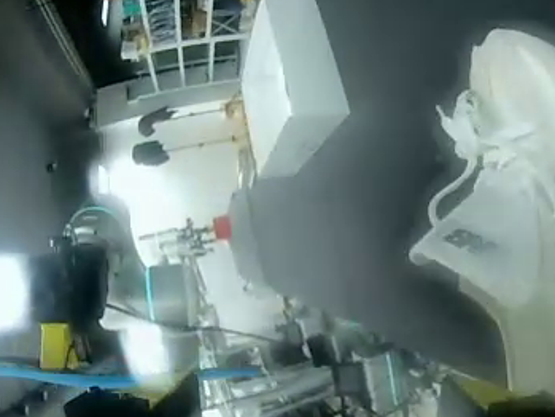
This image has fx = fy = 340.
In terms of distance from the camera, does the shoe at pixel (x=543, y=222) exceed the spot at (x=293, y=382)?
nope

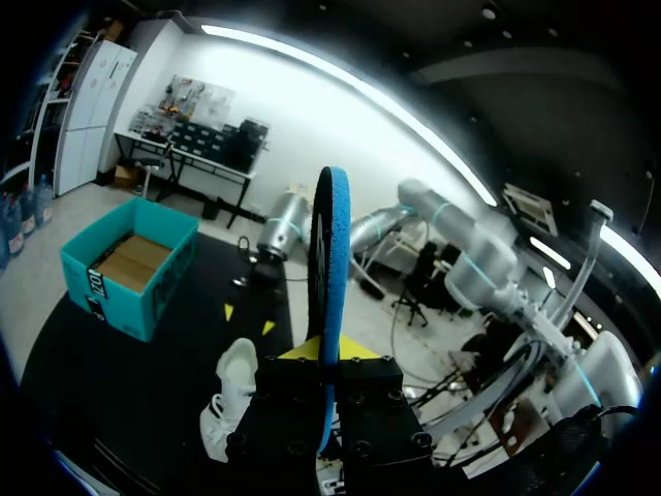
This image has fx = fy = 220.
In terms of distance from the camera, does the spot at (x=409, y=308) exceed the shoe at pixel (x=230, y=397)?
yep

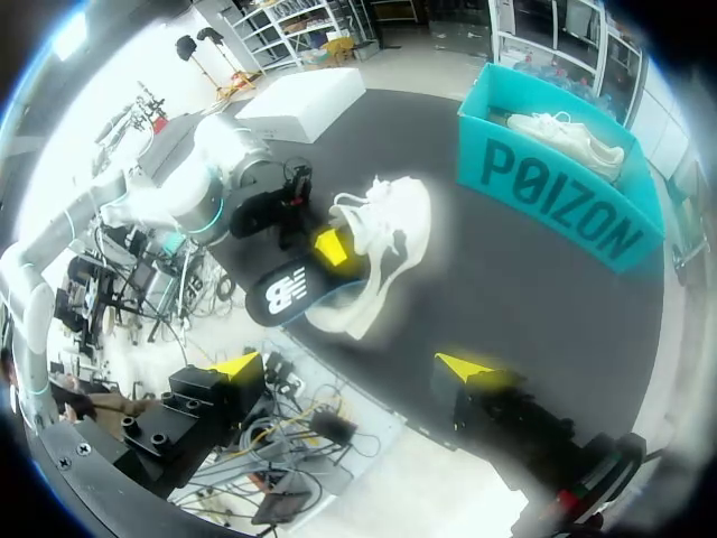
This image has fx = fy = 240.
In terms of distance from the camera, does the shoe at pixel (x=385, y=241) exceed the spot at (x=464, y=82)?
nope

